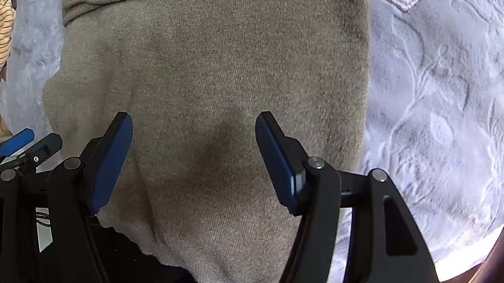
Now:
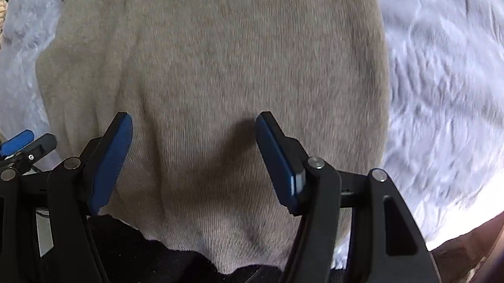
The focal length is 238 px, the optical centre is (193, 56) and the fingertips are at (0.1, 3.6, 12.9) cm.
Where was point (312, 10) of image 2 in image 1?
[294, 104]
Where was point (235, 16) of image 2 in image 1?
[219, 99]
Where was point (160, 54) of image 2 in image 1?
[151, 121]
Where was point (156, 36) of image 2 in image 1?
[148, 99]
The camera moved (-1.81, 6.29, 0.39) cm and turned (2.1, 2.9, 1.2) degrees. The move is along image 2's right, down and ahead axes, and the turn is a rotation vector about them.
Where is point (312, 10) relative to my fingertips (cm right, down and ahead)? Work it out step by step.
In image 1: (294, 104)
Lens distortion: too large to triangulate
Depth by eye ≈ 13.2 cm
Right of the camera ≈ 7.4 cm
Down from the camera ≈ -2.9 cm
Offset = (right, down, depth) - fingertips = (7.4, -2.9, 13.2) - (0.1, 3.6, 12.9) = (7.3, -6.5, 0.3) cm
Between the fingers? no
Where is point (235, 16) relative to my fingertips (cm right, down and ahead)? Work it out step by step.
In image 1: (219, 99)
Lens distortion: small
With the camera's turn undone = (219, 99) rotated by (-2.1, -2.9, -1.2) degrees = (208, 107)
Disparity in y = 107 - 16 = 91 px
Pixels from centre = 107 - 56 = 51 px
Depth = (focal length * move down - pixels from centre * move ahead) / disparity = (238 * 6.29 - 51 * 0.39) / 91 = (1497.02 - 19.89) / 91 = 1477.13 / 91 = 16.2 cm
Right of the camera = (x - centre x) * depth / focal length = (235 - 193) * 16.2 / 238 = 2.9 cm
Down from the camera = (y - centre y) * depth / focal length = (16 - 56) * 16.2 / 238 = -2.7 cm
Offset = (right, down, depth) - fingertips = (2.9, -2.7, 16.2) - (0.1, 3.6, 12.9) = (2.8, -6.3, 3.3) cm
Between the fingers? no
